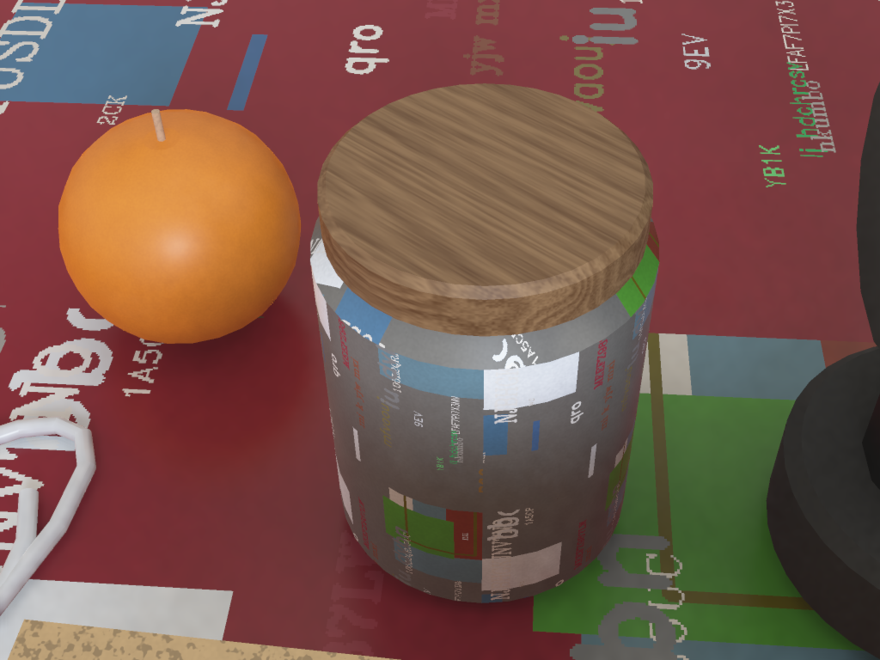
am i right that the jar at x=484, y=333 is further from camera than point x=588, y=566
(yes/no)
no

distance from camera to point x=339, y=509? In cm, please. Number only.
35.9

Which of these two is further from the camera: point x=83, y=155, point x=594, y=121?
point x=83, y=155

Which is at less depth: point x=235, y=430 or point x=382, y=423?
point x=382, y=423

